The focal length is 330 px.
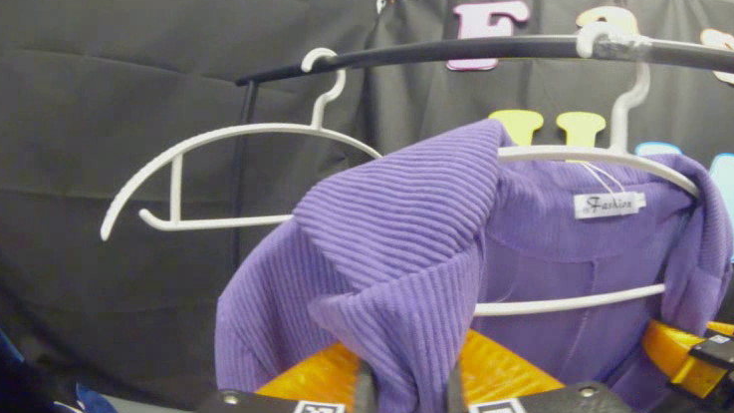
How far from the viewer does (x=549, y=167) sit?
6.51 inches

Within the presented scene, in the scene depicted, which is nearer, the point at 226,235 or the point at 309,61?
the point at 309,61

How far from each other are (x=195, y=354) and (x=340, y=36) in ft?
4.66

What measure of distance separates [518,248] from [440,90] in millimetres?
914

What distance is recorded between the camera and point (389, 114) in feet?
3.34

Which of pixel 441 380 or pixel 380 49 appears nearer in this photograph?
pixel 441 380

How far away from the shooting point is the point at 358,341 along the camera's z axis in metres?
0.12

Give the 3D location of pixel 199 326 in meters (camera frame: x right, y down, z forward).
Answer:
(-0.552, 0.462, 0.873)

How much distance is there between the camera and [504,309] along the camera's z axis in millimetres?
171

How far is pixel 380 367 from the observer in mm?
110

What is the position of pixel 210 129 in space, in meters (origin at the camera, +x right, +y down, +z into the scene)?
(-0.469, -0.241, 0.836)

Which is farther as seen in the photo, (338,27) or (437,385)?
(338,27)

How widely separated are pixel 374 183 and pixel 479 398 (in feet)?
0.35

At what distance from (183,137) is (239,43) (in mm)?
384

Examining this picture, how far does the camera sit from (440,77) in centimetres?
94.7

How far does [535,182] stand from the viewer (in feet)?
0.54

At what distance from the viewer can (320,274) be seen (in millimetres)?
147

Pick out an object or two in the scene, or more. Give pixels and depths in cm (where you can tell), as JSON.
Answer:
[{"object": "empty white hanger", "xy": [210, 180]}, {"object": "black rail", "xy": [540, 49], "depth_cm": 17.5}, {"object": "purple ribbed sweater", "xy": [400, 249], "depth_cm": 12.0}]
